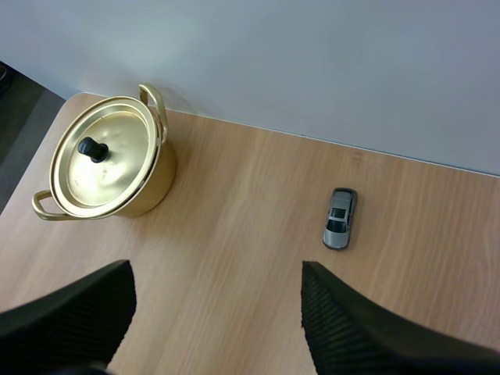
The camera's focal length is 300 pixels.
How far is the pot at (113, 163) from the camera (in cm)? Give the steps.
Actual size ~ 16.6 cm
Opposite edges: (50, 169), (170, 143)
Size in the image = sqrt((170 - 50)**2 + (169 - 143)**2) = 123 px
Depth = focal length * actual size / size in the image = 300 * 16.6 / 123 = 40.5 cm
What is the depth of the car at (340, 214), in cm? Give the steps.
Actual size ~ 6.3 cm
Opposite edges: (334, 248), (345, 188)
Size in the image = sqrt((345 - 334)**2 + (248 - 188)**2) = 61 px
Depth = focal length * actual size / size in the image = 300 * 6.3 / 61 = 31.0 cm
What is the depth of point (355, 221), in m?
0.322
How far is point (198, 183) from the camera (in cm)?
41.1
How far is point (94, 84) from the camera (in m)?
0.508
